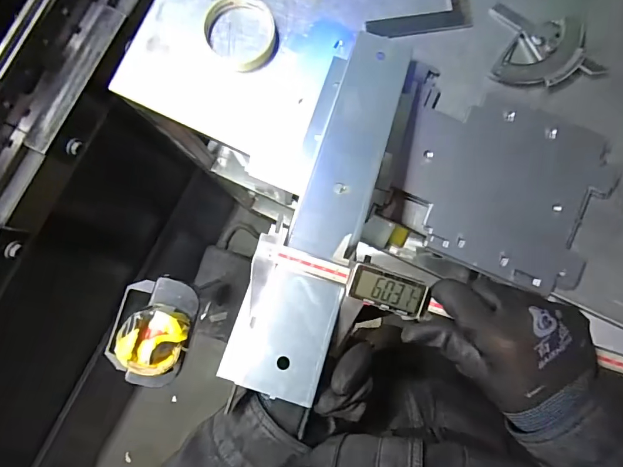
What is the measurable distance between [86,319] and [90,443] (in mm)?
413

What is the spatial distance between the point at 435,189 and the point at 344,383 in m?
0.24

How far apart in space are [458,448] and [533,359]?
4.00 inches

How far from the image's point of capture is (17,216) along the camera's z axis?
510mm

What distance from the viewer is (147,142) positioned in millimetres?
1118

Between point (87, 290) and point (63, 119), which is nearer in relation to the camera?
point (63, 119)

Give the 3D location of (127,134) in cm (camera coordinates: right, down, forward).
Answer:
(-50.0, -27.1, 110.7)

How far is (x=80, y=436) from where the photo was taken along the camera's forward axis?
122.8cm

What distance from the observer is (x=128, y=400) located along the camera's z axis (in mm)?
1344

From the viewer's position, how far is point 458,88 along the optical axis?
0.46m

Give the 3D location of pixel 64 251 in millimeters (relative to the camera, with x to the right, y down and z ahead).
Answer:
(-664, 48, 1098)

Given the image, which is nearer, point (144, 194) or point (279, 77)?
point (279, 77)

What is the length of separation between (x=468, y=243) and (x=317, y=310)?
0.21 metres

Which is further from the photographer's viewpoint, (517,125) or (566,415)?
(517,125)

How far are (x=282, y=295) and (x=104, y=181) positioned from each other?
987mm

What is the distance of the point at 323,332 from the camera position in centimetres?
31.6

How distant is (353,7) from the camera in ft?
1.56

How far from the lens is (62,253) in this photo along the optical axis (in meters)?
1.09

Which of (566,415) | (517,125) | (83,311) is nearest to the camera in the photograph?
(566,415)

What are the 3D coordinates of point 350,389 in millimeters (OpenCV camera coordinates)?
(31, 123, 317)

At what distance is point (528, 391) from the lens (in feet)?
0.88

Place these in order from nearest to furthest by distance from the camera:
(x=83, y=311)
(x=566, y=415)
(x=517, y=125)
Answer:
1. (x=566, y=415)
2. (x=517, y=125)
3. (x=83, y=311)

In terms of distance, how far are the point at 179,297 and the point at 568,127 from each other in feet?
1.82
